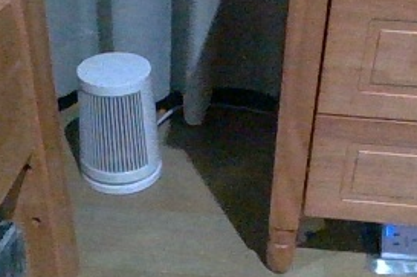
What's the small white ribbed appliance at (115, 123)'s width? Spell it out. Twelve centimetres.
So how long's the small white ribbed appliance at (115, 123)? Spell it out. Twenty-three centimetres.
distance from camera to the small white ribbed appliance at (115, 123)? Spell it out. Ninety-two centimetres.
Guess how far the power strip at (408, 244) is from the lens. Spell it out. Eighty-two centimetres.
